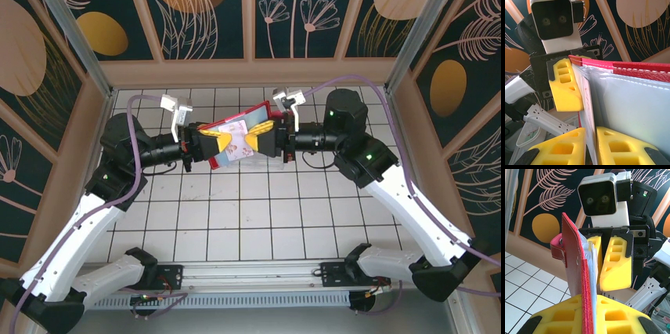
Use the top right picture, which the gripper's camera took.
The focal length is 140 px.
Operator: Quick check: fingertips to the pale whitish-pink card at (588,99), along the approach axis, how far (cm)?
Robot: Roughly 0.9 cm.
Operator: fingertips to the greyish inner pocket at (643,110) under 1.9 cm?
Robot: No.
